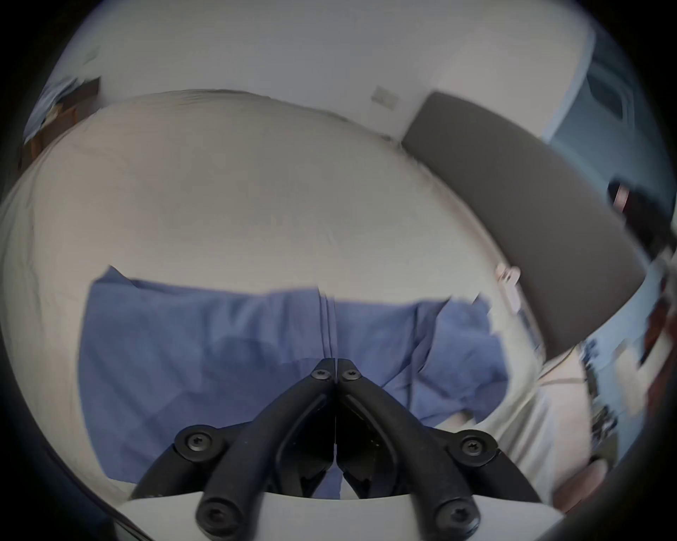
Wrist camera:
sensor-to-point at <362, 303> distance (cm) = 21
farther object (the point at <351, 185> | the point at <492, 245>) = point at <492, 245>
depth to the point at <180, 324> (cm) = 12
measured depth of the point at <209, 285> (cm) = 16
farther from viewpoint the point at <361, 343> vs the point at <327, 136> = point at <327, 136>
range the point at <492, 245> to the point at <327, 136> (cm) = 75
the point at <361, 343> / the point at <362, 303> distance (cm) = 5
